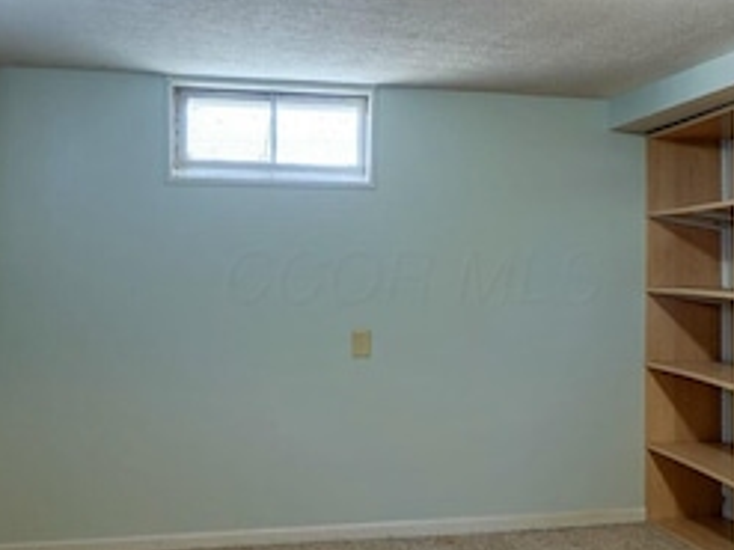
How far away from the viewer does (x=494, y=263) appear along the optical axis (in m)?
4.39

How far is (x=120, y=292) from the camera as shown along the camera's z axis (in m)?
4.07

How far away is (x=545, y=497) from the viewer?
4.42m

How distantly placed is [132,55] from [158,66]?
0.22 meters

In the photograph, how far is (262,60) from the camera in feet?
12.4

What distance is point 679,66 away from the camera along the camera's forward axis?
372cm

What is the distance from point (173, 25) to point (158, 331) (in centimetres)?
146

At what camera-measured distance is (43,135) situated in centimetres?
402

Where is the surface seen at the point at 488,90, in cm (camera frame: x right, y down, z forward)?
(61, -90, 432)

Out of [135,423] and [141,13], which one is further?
[135,423]

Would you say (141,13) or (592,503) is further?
(592,503)

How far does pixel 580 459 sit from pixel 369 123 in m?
1.99

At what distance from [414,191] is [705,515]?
7.41 ft

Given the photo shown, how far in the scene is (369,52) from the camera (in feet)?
11.8

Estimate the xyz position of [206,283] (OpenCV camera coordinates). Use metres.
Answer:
(-0.73, 0.04, 4.14)

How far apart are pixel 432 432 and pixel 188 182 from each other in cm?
167

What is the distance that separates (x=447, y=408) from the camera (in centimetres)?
434

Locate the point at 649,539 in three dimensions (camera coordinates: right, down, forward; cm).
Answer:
(136, 127, 419)

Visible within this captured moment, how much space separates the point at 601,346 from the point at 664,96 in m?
1.30

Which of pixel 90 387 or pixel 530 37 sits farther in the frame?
pixel 90 387

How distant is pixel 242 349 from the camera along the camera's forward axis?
417cm
